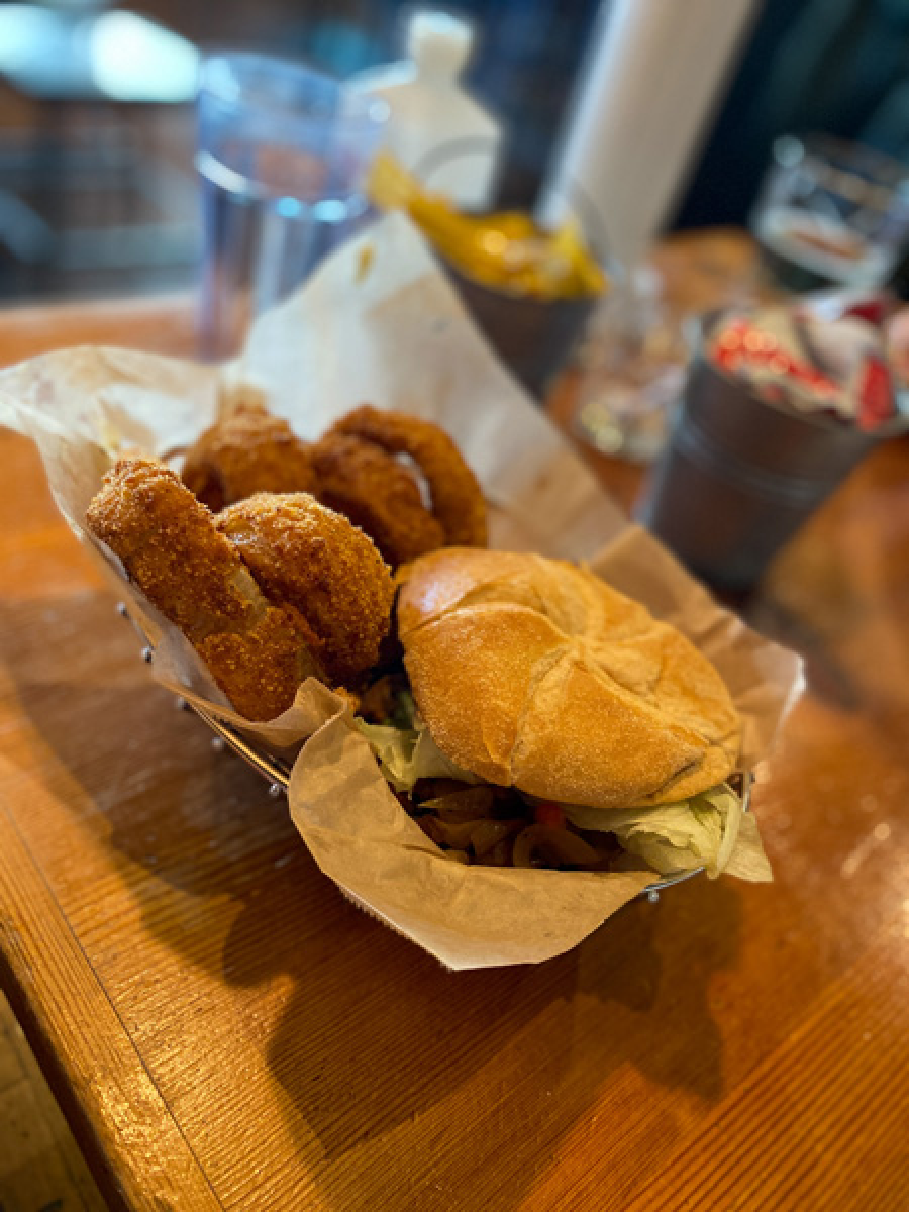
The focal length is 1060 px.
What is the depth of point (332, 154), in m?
0.51
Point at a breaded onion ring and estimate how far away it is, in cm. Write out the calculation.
Location: (203, 586)
Opposite edges: (110, 471), (291, 701)
Span in the image = √((291 − 110)² + (701 − 471)²) = 293 px
Real span ≈ 8.2 cm
Distance = focal length × real span ÷ span in the image = 1060 × 8.2 ÷ 293 = 29.7 cm
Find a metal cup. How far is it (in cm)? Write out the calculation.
Location: (742, 477)
Opposite edges: (669, 546), (821, 415)
Span in the image = √((821 − 669)² + (546 − 415)²) = 201 px
Real span ≈ 8.6 cm
Distance = focal length × real span ÷ span in the image = 1060 × 8.6 ÷ 201 = 45.4 cm
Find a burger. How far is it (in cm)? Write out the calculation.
Location: (556, 722)
Opposite edges: (398, 629), (766, 863)
Span in the image = √((766 − 398)² + (863 − 629)²) = 436 px
Real span ≈ 12.6 cm
Distance = focal length × real span ÷ span in the image = 1060 × 12.6 ÷ 436 = 30.6 cm
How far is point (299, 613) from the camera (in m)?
0.31
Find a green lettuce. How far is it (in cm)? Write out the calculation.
Location: (633, 827)
Opposite edges: (358, 730), (766, 859)
Span in the image = √((766 − 358)² + (859 − 730)²) = 428 px
Real span ≈ 12.2 cm
Distance = focal length × real span ÷ span in the image = 1060 × 12.2 ÷ 428 = 30.2 cm
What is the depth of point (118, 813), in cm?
32.6
